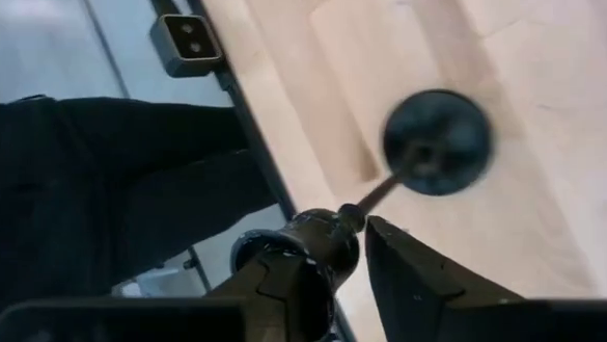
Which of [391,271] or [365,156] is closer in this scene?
[391,271]

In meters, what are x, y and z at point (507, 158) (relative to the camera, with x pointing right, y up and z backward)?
(0.117, 0.007, -0.190)

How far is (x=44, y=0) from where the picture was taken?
1.69 m

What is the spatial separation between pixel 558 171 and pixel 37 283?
58.3cm

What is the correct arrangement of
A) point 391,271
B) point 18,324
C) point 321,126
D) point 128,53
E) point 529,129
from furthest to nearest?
point 128,53
point 321,126
point 529,129
point 391,271
point 18,324

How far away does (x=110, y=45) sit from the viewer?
1.52 metres

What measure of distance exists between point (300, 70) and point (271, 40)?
33 mm

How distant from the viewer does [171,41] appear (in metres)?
0.26

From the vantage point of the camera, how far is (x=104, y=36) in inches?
60.34

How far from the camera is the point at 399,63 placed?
20.8 centimetres

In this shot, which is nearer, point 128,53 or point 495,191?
point 495,191

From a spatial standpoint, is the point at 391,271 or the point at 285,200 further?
the point at 285,200

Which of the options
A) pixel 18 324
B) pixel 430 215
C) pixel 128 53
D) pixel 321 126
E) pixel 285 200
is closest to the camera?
pixel 18 324

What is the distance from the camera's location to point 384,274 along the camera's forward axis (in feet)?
0.29

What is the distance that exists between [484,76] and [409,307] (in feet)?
0.53

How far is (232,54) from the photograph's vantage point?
273 millimetres

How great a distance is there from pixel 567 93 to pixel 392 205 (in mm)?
116

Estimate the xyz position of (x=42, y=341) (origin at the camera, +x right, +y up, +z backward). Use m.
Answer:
(-0.029, -0.019, -0.037)

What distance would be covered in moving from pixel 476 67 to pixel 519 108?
32 mm

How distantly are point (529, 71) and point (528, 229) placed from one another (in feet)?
0.29

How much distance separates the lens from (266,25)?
0.821ft

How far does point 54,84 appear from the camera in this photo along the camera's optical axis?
1789 millimetres

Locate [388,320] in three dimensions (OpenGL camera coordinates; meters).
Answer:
(0.022, -0.038, -0.085)
